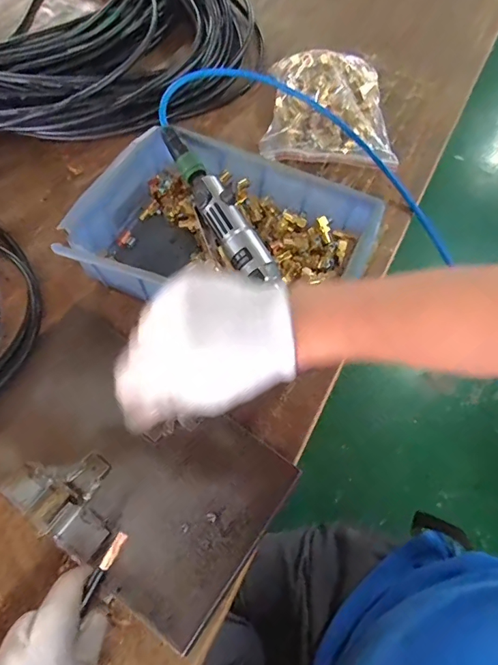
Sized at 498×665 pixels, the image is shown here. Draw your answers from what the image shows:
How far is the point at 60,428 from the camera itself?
1.334 feet

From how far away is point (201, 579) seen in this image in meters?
0.353

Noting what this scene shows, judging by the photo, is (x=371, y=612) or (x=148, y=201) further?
(x=148, y=201)

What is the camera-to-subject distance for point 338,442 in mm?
1144

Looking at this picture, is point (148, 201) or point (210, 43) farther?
point (210, 43)

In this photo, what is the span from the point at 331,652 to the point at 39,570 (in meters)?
0.306

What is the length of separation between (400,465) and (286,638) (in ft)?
2.581

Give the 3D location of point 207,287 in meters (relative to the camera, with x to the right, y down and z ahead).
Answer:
(-0.031, -0.033, 0.319)

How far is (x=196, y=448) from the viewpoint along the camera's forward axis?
40.6cm

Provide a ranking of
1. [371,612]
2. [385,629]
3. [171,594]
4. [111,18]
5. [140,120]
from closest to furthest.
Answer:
[171,594], [385,629], [371,612], [140,120], [111,18]

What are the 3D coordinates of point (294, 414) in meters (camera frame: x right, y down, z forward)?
(0.047, 0.085, 0.445)

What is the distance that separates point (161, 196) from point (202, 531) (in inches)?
15.33

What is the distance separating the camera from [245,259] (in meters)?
0.447

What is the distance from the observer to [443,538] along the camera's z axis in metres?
0.514

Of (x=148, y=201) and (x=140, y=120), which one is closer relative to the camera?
(x=148, y=201)

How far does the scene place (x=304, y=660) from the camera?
1.461 ft

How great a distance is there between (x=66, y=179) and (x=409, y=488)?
3.519 ft

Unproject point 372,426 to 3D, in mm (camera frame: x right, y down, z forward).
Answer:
(341, 258, 1184)

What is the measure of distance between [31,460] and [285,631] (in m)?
0.330

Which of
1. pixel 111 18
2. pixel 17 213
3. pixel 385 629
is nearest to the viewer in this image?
pixel 385 629

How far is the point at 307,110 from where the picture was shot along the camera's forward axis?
2.073ft

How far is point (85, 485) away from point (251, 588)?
0.911 feet

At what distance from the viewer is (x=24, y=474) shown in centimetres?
38.2
